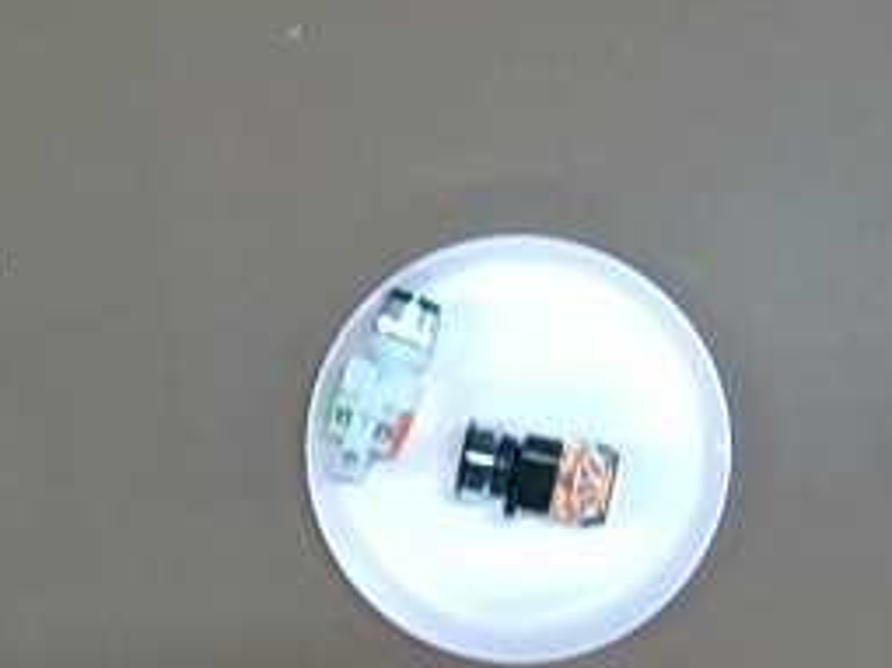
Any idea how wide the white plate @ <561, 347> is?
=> My estimate is 18 cm.
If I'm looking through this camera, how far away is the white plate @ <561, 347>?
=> 60 cm from the camera.
